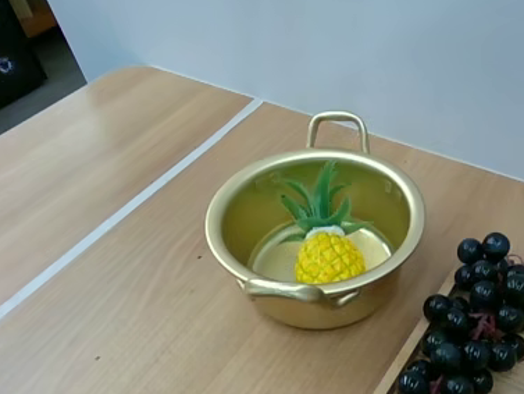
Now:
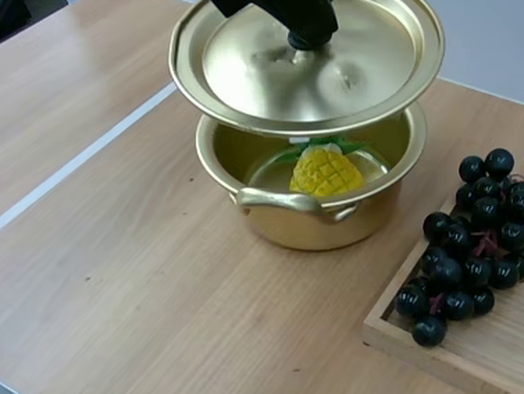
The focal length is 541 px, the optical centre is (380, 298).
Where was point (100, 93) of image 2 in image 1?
[114, 171]
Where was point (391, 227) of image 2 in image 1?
[392, 305]
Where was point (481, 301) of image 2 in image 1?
[480, 383]
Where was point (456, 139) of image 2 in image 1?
[455, 215]
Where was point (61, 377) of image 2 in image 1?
out of view
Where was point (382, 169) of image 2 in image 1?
[384, 247]
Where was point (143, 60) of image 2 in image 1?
[156, 138]
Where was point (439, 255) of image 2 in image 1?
[439, 338]
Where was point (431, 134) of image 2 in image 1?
[430, 213]
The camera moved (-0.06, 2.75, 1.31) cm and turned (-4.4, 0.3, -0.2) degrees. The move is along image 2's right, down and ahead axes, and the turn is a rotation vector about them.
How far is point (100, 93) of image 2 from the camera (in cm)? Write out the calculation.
Same point in image 1: (114, 171)
Lens distortion: small
Without the rotation = (114, 171) rotated by (4.4, -0.3, 0.2) degrees = (105, 125)
Disparity in y = 125 - 93 = 32 px
Pixels from centre = 125 - 298 = -173 px
Depth = (focal length * move down - pixels from centre * move ahead) / disparity = (541 * 2.75 - (-173) * 1.31) / 32 = (1487.75 - (-226.63)) / 32 = 1714.38 / 32 = 53.6 cm
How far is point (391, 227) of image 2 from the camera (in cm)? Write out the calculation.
Same point in image 1: (392, 305)
Lens distortion: small
Without the rotation = (392, 305) rotated by (4.4, -0.3, 0.2) degrees = (389, 263)
Disparity in y = 263 - 227 = 36 px
Pixels from centre = 263 - 298 = -35 px
Depth = (focal length * move down - pixels from centre * move ahead) / disparity = (541 * 2.75 - (-35) * 1.31) / 36 = (1487.75 - (-45.85)) / 36 = 1533.6 / 36 = 42.6 cm
